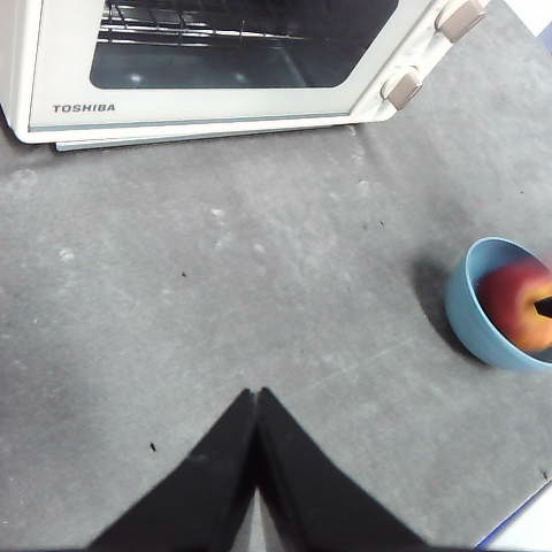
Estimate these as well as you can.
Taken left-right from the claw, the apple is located 22 centimetres right.
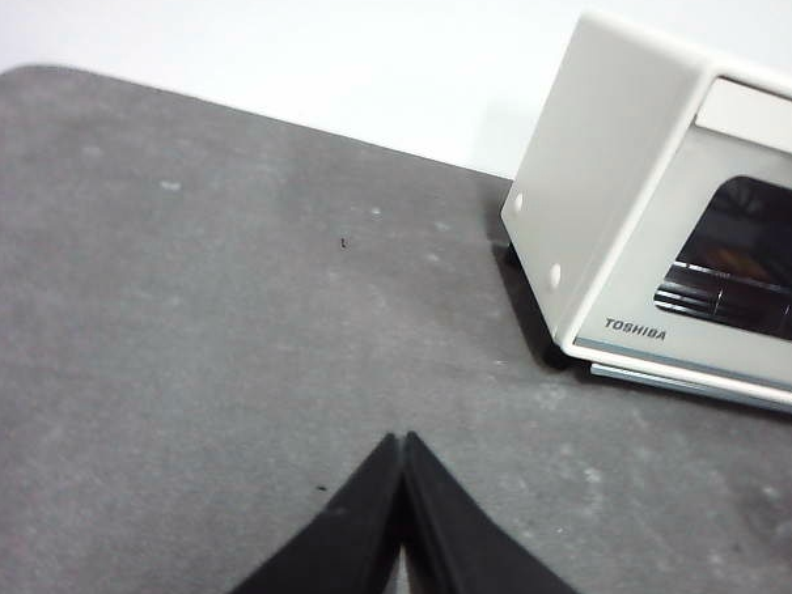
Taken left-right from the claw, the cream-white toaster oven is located 14 centimetres right.
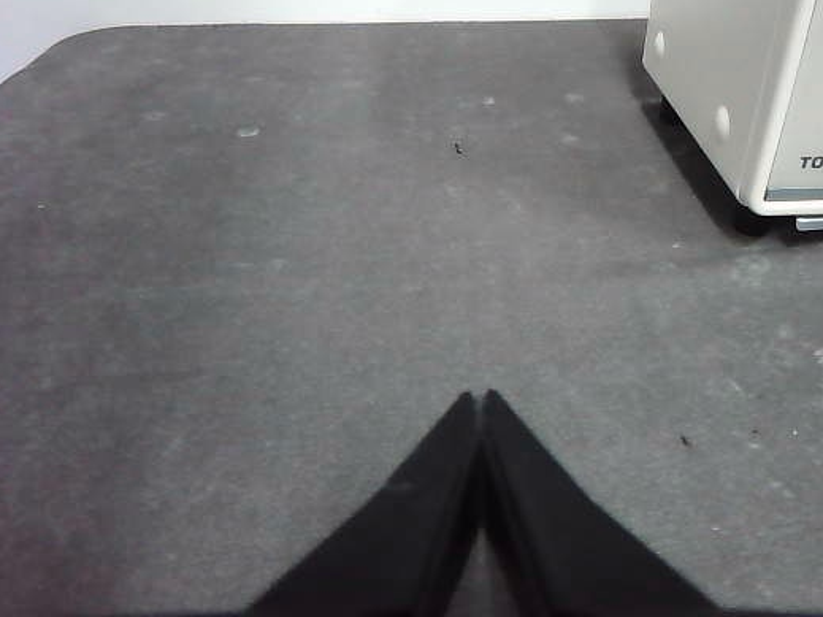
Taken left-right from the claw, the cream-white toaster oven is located 14 centimetres right.
